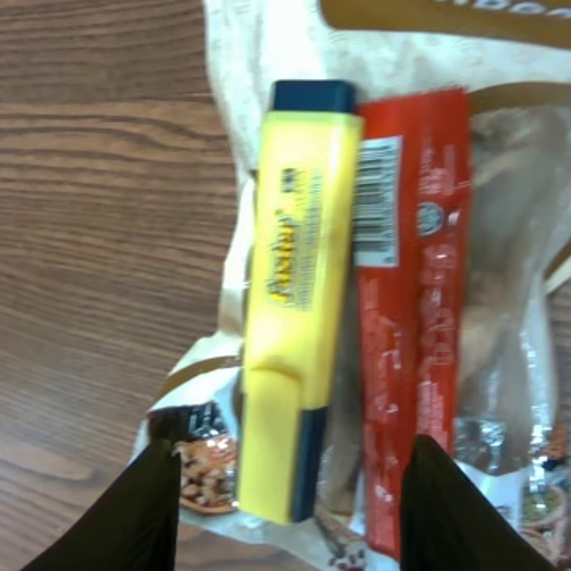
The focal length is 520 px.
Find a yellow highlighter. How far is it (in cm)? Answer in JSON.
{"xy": [300, 286], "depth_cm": 13.4}
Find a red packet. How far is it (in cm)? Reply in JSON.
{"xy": [413, 318], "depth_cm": 13.1}
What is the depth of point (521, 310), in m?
0.135
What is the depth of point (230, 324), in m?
0.180
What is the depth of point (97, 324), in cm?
22.5
